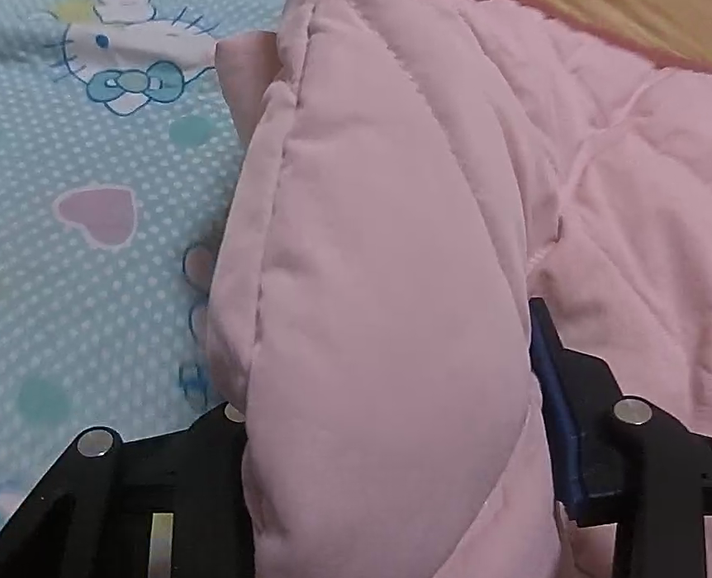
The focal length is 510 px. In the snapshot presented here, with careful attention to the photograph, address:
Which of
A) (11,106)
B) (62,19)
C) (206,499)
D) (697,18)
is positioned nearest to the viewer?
(206,499)

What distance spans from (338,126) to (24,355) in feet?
0.51

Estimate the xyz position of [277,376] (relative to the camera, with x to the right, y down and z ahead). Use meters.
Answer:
(-0.011, 0.012, 0.069)

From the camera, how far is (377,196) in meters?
0.08

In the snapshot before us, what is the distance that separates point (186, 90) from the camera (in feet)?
0.75

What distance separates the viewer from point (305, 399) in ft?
0.22

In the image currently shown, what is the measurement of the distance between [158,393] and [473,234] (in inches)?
5.41

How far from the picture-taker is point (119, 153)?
205 mm

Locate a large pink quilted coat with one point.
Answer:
(602, 179)

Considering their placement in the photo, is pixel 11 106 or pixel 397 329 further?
pixel 11 106

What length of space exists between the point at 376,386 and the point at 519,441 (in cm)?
2.7

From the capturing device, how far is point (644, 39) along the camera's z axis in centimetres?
43.2

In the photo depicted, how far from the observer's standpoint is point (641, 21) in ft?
1.48

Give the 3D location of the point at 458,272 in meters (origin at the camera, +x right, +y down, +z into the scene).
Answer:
(0.016, -0.002, 0.080)

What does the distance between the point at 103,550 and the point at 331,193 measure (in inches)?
2.58

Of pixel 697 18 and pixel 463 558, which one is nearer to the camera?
pixel 463 558

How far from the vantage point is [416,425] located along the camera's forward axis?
2.73 inches

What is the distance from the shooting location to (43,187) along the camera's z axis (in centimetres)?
18.6
